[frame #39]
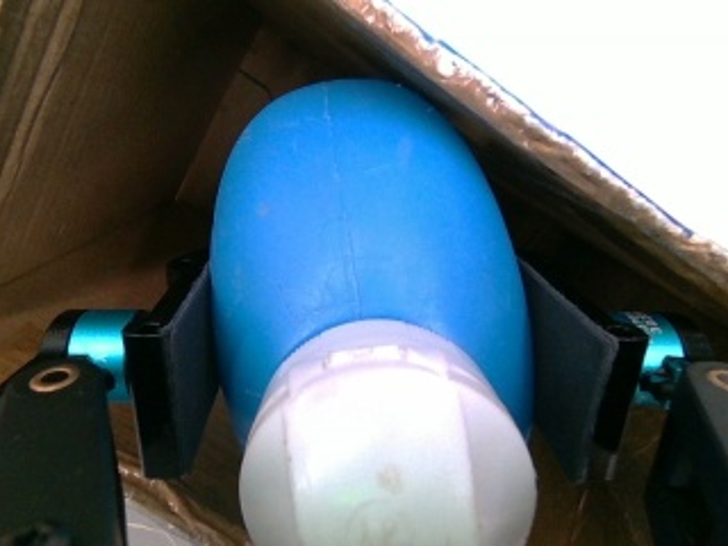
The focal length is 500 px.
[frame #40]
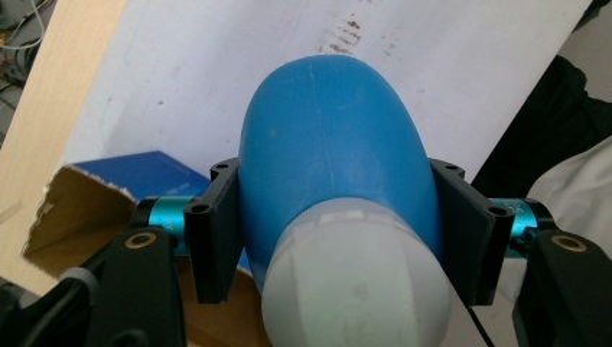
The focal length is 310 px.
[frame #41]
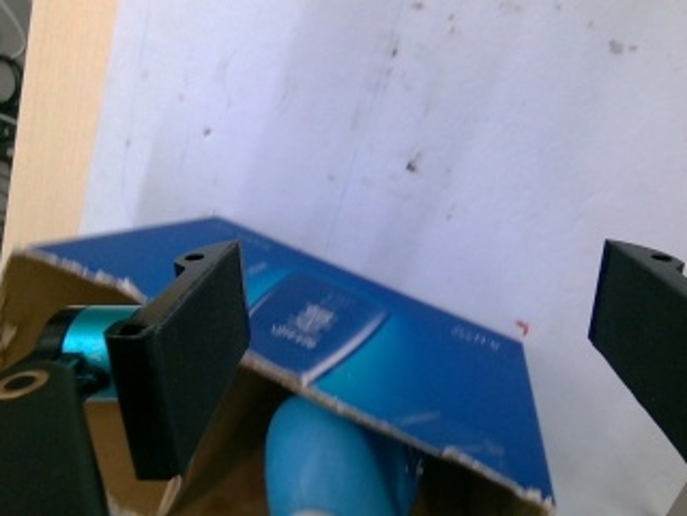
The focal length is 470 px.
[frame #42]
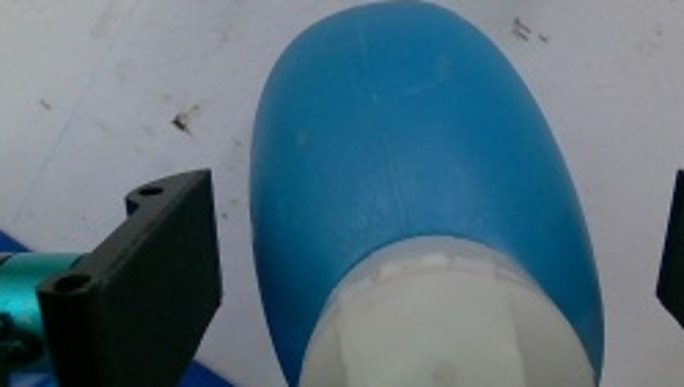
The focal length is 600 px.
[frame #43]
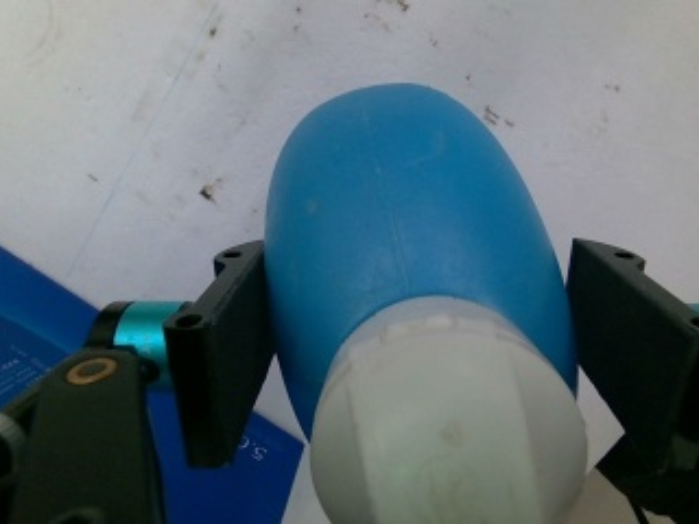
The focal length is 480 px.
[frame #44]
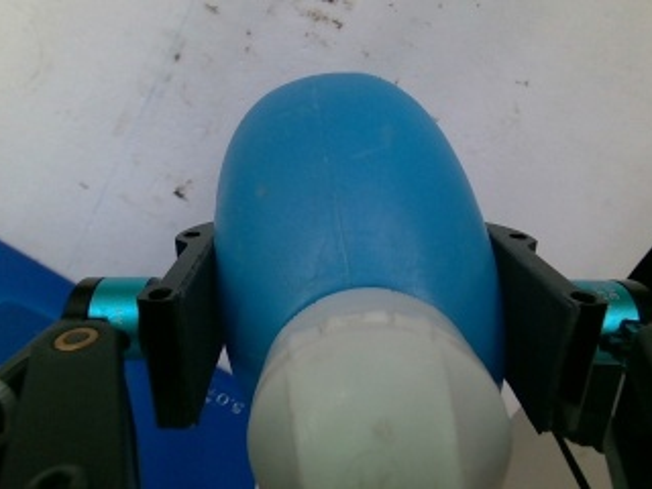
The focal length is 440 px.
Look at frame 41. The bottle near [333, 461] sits 185 mm from the camera.
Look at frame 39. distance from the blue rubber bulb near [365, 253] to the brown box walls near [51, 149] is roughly 77 mm
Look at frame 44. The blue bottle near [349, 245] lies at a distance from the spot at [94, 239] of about 238 mm.
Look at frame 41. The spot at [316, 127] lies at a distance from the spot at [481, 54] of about 122 mm.
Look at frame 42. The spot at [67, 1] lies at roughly 253 mm from the camera.
